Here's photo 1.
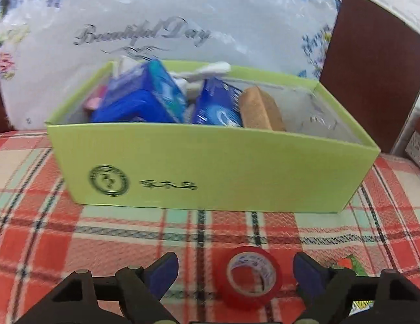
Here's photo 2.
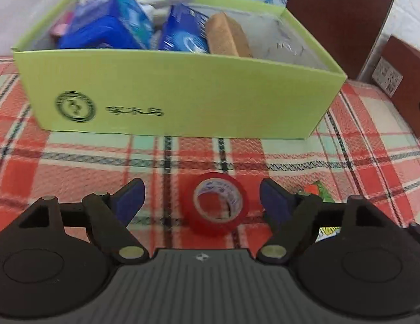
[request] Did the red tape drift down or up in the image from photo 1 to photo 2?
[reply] up
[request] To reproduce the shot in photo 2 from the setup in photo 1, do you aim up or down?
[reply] down
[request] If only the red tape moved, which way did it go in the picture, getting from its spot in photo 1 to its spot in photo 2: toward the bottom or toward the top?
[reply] toward the top
